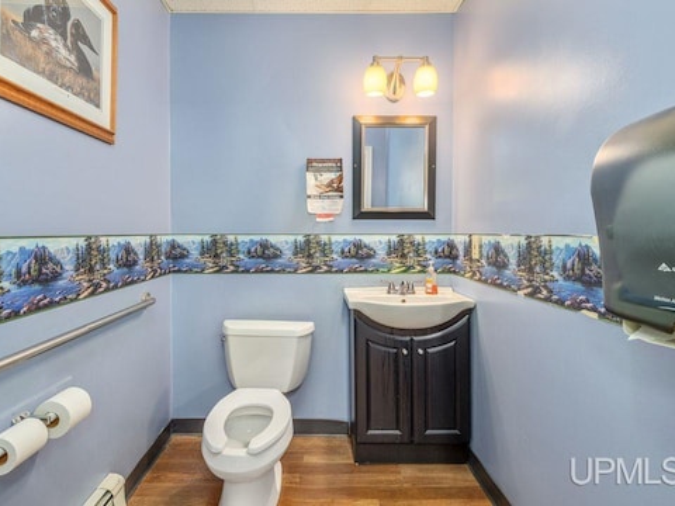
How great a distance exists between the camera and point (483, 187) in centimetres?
179

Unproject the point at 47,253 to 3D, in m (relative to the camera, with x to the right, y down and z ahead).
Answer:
(-0.92, 0.00, 1.07)

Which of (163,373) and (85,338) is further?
(163,373)

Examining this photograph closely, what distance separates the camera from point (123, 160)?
4.96 ft

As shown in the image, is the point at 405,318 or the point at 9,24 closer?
the point at 9,24

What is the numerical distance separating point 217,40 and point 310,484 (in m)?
2.44

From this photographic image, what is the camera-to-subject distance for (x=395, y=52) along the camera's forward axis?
2101 millimetres

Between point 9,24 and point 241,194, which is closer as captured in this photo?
point 9,24

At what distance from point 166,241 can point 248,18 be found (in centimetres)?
137

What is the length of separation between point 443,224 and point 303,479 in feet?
5.14

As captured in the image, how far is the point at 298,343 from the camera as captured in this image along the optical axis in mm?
1852

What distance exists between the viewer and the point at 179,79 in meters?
2.01

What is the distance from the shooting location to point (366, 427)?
1.84 metres

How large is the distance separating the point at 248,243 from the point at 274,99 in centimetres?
86

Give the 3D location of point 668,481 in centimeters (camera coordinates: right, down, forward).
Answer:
(75, 52, 86)

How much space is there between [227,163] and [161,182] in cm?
38

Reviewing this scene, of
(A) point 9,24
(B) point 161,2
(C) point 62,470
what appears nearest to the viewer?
(A) point 9,24

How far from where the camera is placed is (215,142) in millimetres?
2048

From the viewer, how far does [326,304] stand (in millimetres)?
2111

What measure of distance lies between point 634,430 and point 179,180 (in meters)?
2.19

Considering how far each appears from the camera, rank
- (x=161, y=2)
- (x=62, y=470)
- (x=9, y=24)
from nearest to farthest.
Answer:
(x=9, y=24) < (x=62, y=470) < (x=161, y=2)

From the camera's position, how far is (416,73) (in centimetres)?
194

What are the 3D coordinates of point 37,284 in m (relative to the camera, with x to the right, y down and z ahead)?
(-0.92, 0.10, 1.03)
